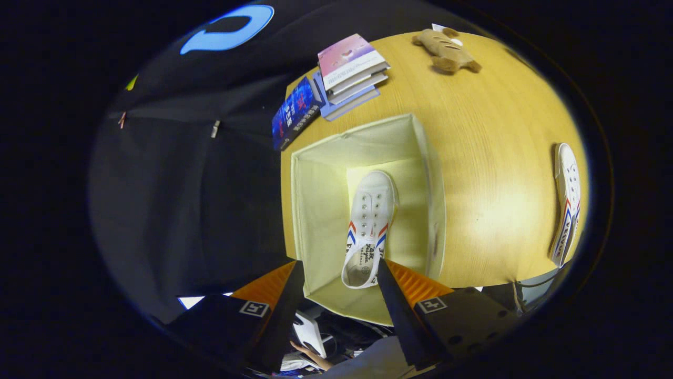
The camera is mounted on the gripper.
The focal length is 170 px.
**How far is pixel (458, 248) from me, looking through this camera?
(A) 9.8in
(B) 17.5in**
A

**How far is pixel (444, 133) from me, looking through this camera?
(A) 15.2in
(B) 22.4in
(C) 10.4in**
C

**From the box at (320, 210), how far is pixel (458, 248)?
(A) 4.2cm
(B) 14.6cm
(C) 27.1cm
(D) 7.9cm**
C

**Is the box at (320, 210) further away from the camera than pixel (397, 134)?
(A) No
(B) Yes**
B

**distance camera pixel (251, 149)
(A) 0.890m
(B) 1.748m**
A

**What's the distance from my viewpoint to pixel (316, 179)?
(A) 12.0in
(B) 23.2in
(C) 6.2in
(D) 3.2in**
A

